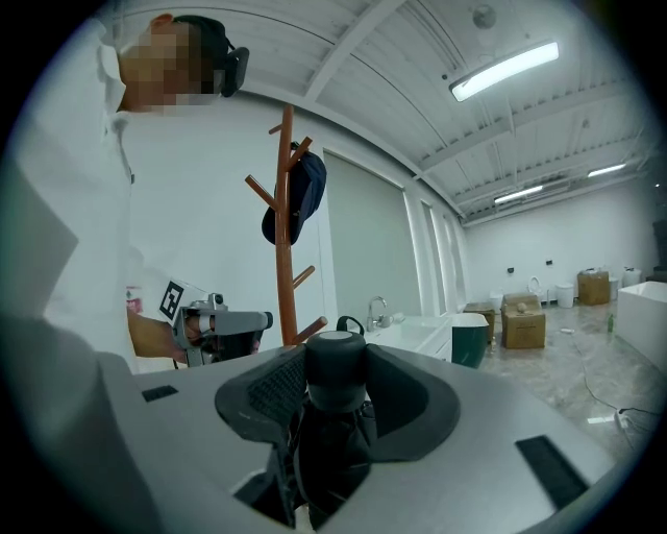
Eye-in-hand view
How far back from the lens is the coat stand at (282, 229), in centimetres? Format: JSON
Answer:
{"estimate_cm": 31.2}
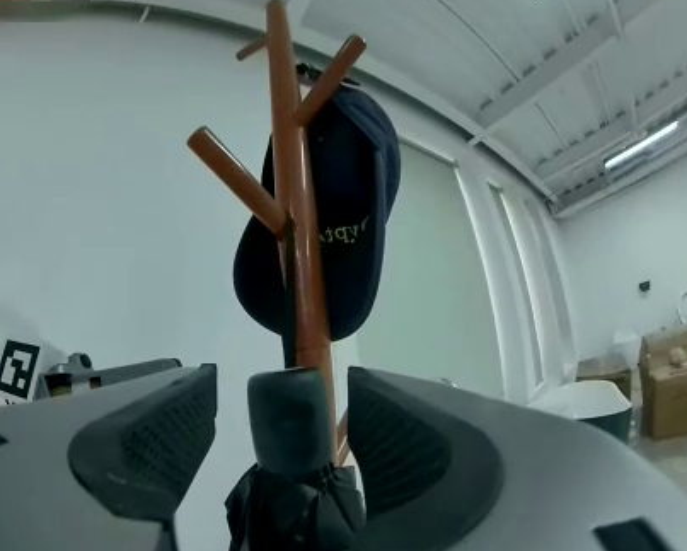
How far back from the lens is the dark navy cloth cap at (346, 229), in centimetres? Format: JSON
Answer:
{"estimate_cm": 20.2}
